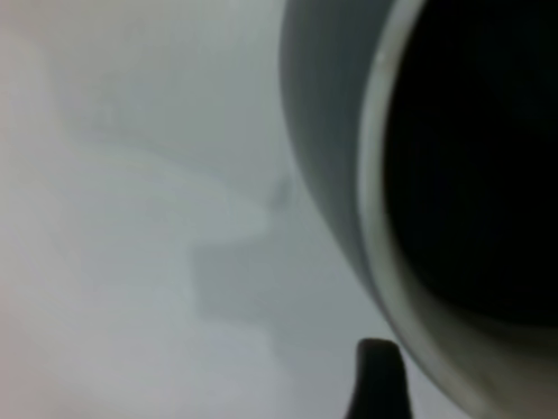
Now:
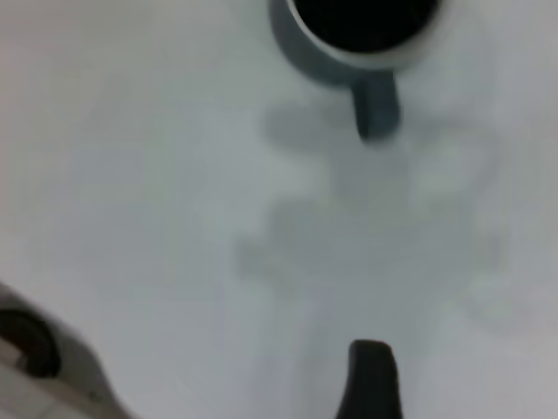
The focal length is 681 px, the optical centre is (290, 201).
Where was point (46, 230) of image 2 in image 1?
out of view
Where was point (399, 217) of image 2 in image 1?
[199, 63]
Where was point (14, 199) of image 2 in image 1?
out of view
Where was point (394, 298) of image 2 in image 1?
[134, 248]
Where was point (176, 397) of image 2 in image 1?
out of view
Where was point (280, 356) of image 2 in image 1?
out of view
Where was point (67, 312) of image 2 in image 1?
out of view
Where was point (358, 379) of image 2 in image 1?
on the gripper
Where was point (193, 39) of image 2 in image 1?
out of view
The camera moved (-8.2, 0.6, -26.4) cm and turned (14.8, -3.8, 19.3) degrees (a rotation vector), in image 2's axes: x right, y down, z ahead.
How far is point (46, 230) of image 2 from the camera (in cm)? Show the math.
In image 1: out of view, so can't triangulate
Depth ≈ 41.7 cm
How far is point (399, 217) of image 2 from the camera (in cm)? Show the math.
In image 1: (199, 63)
Lens distortion: small
With the camera's turn undone = (199, 63) rotated by (-14.8, 3.8, -19.3) degrees = (234, 267)
Disparity in x = 234 - 399 = -165 px
Pixels from centre = 234 - 290 = -56 px
Depth = (focal length * move right - pixels from centre * move ahead) / disparity = (681 * (-8.2) - (-56) * (-26.4)) / (-165) = (-5584.2 - 1478.4) / (-165) = -7062.6 / (-165) = 42.8 cm
